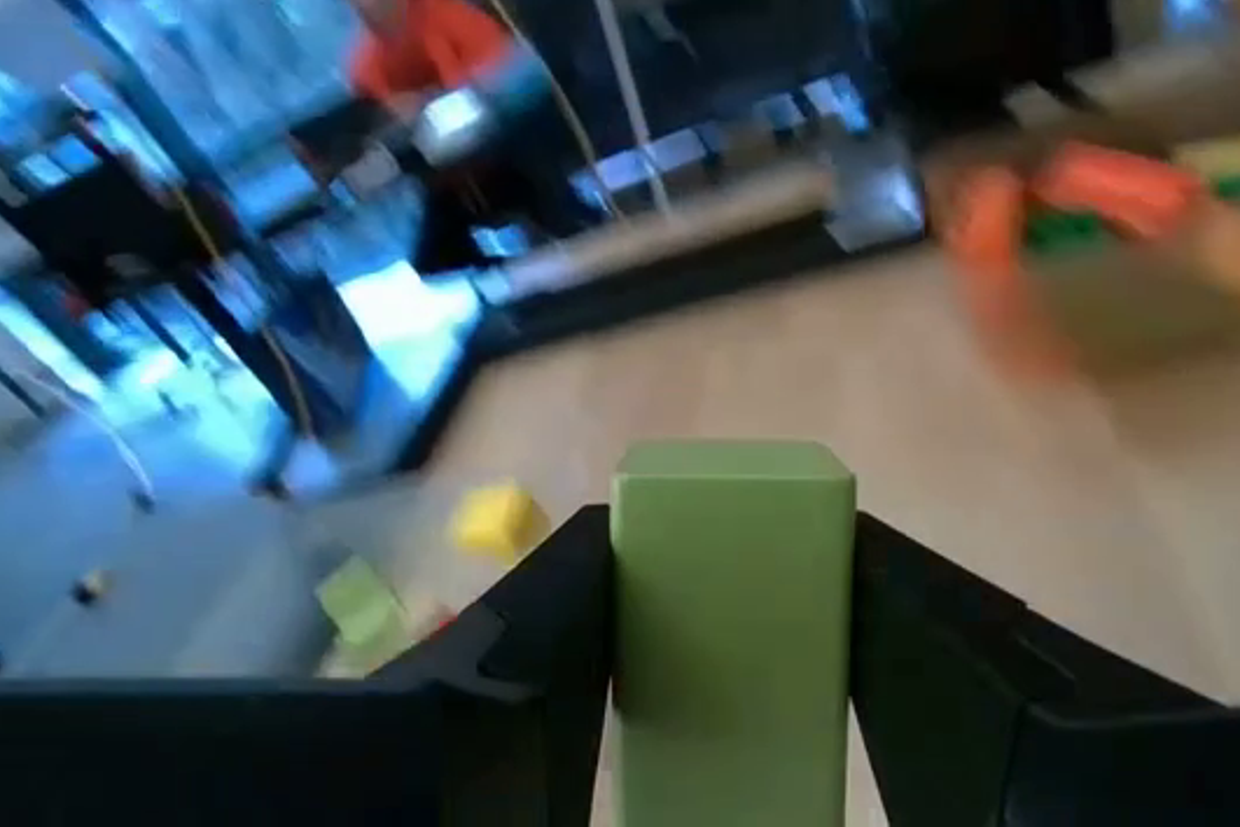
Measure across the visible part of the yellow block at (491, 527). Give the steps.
Physical span ≈ 3.4 cm
Edges: (470, 549), (526, 493)
Apparent span = √((526 − 470)² + (549 − 493)²) = 79 px
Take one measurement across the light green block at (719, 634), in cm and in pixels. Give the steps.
Physical span ≈ 2.7 cm
Edges: (617, 634), (846, 634)
Apparent span = 846 − 617 = 229 px
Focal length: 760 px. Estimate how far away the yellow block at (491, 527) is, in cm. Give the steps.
Distance = focal length × physical span ÷ apparent span = 760 × 3.4 ÷ 79 = 32.7 cm
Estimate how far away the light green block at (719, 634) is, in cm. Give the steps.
Distance = focal length × physical span ÷ apparent span = 760 × 2.7 ÷ 229 = 9.0 cm
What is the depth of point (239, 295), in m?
2.66
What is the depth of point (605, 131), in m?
2.72
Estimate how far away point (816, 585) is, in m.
0.09
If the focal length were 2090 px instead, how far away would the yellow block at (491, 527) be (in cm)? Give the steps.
Distance = focal length × physical span ÷ apparent span = 2090 × 3.4 ÷ 79 = 89.9 cm
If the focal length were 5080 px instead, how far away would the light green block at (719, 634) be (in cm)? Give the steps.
Distance = focal length × physical span ÷ apparent span = 5080 × 2.7 ÷ 229 = 59.9 cm
